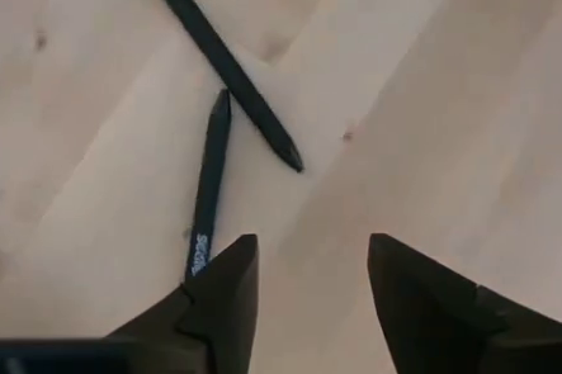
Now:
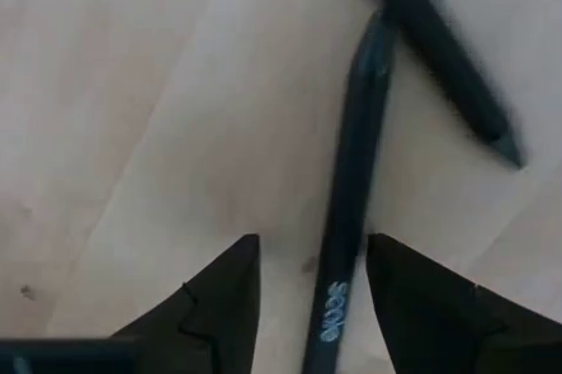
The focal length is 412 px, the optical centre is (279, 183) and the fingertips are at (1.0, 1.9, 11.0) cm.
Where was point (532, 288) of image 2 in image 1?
[317, 250]
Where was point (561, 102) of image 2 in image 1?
[321, 138]
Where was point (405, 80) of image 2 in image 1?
[237, 124]
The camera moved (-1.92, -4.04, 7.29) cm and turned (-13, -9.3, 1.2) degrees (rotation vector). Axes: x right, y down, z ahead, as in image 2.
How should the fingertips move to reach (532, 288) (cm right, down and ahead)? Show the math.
Match in image 1: (317, 250)
Lens distortion: small
Corrected for the turn = (317, 250) rotated by (13, 9.3, -1.2) degrees = (386, 155)
Parallax in x = 386 - 532 = -146 px
Pixels from centre = 386 - 279 = 107 px
Depth = (focal length · move right - pixels from centre · move ahead) / parallax = (412 · (-1.92) - 107 · 7.29) / (-146) = (-791.04 - 780.03) / (-146) = -1571.07 / (-146) = 10.8 cm
Right of the camera = (x - centre x) · depth / focal length = (532 - 279) · 10.8 / 412 = 6.6 cm
Down from the camera = (y - centre y) · depth / focal length = (288 - 183) · 10.8 / 412 = 2.8 cm
From the fingertips = (right, down, depth) - fingertips = (6.6, 2.8, 10.8) - (1.0, 1.9, 11.0) = (5.6, 0.9, -0.2) cm
Between the fingers? no
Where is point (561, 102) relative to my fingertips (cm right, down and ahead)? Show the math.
Match in image 1: (321, 138)
Lens distortion: small
Corrected for the turn = (321, 138) rotated by (13, 9.3, -1.2) degrees = (393, 34)
Parallax in x = 393 - 561 = -168 px
Pixels from centre = 393 - 279 = 114 px
Depth = (focal length · move right - pixels from centre · move ahead) / parallax = (412 · (-1.92) - 114 · 7.29) / (-168) = (-791.04 - 831.06) / (-168) = -1622.1 / (-168) = 9.7 cm
Right of the camera = (x - centre x) · depth / focal length = (561 - 279) · 9.7 / 412 = 6.6 cm
Down from the camera = (y - centre y) · depth / focal length = (102 - 183) · 9.7 / 412 = -1.9 cm
From the fingertips = (right, down, depth) - fingertips = (6.6, -1.9, 9.7) - (1.0, 1.9, 11.0) = (5.6, -3.8, -1.3) cm
Between the fingers? no
